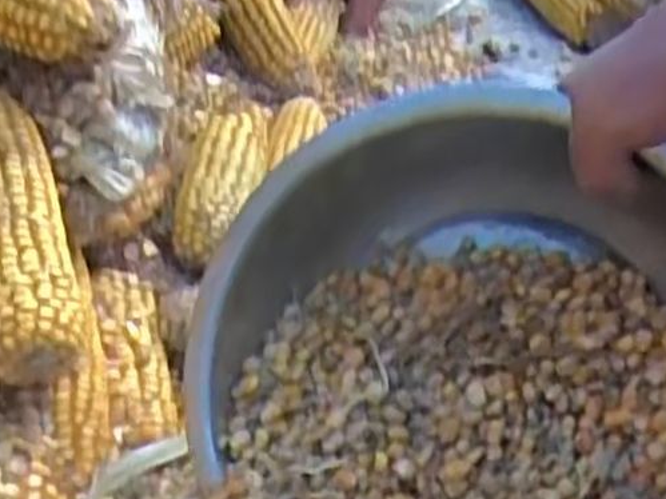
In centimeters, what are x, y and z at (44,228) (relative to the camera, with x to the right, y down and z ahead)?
(-14.1, -1.0, 52.5)

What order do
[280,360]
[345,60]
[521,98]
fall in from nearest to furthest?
1. [521,98]
2. [280,360]
3. [345,60]

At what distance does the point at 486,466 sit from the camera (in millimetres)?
489

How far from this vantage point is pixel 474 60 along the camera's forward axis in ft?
3.204

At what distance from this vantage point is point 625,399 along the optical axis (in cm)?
48.4

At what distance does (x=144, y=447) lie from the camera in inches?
21.33

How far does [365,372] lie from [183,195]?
0.206 m

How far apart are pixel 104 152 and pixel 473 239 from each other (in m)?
0.202

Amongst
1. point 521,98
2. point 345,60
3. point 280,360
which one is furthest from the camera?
point 345,60

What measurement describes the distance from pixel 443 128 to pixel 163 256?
0.241 m

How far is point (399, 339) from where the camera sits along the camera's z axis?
52.1 cm

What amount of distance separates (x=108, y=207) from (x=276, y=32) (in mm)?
297

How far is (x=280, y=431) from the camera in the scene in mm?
513

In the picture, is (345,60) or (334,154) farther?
(345,60)

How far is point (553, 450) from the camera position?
48.1 centimetres

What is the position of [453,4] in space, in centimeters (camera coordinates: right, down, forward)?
(11.8, -23.8, 106.3)

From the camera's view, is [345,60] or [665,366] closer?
[665,366]

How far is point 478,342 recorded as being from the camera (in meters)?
0.505

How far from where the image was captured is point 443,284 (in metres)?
0.526

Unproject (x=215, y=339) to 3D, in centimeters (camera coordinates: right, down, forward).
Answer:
(-5.8, 4.5, 52.2)

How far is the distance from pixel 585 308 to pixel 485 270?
2.06 inches

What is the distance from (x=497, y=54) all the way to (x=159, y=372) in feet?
1.773
